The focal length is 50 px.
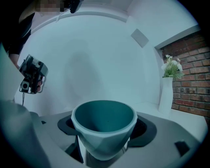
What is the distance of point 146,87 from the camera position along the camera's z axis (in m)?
0.451

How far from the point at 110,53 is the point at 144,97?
22.57 inches

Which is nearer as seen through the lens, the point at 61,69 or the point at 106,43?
the point at 61,69

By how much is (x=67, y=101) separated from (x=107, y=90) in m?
0.330

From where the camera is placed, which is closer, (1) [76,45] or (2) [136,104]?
(1) [76,45]

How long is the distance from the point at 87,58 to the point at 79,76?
0.162 metres

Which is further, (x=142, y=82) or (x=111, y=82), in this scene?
(x=142, y=82)

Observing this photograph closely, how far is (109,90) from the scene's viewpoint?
380mm

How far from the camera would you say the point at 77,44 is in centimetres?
33.1

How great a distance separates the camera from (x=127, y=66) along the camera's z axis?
1.350 ft

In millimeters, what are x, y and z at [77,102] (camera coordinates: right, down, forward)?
(-207, 138, 334)

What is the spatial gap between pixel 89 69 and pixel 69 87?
0.200m

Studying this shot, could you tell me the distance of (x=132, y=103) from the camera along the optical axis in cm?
41.9

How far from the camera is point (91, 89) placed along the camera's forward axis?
355mm

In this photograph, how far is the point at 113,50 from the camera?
1.278 ft

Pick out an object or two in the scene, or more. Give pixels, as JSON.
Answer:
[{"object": "cup", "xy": [104, 126]}]

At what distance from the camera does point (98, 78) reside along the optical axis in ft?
1.198

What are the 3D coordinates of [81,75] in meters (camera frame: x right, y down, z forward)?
(-0.175, -0.061, 0.341)
